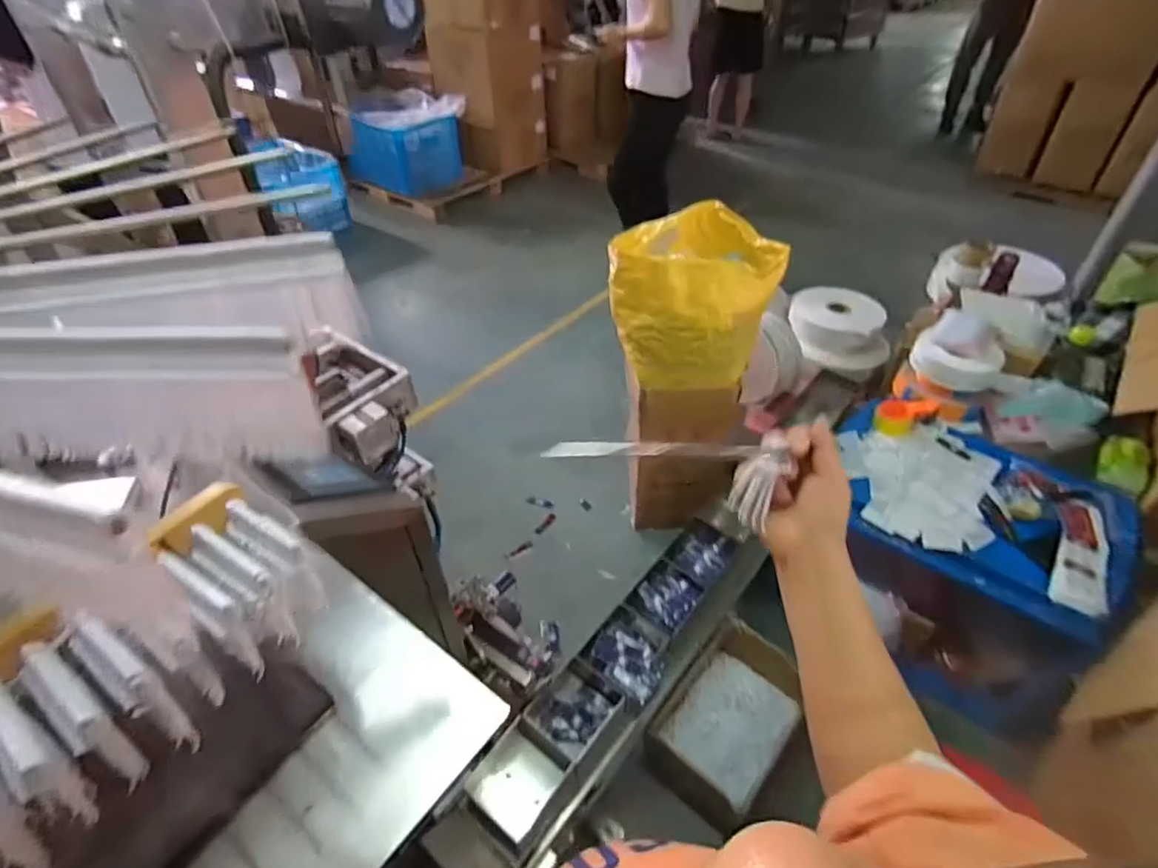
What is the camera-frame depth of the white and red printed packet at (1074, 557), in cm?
124.5
